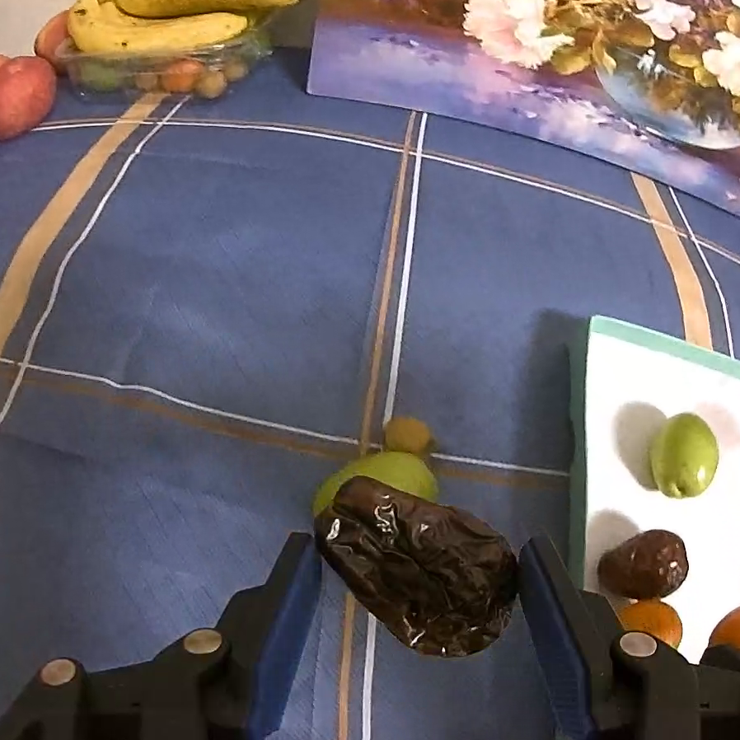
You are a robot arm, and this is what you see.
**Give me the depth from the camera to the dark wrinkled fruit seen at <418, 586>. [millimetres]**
I'd say 111 millimetres.

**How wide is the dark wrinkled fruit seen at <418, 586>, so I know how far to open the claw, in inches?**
My estimate is 1.3 inches.

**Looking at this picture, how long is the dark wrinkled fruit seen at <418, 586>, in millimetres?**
It comes to about 52 millimetres.

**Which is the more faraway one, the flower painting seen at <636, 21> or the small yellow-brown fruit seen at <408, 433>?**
The flower painting sits farther back.

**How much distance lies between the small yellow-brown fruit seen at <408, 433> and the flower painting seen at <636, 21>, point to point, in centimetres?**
Best guess: 37.3 centimetres.

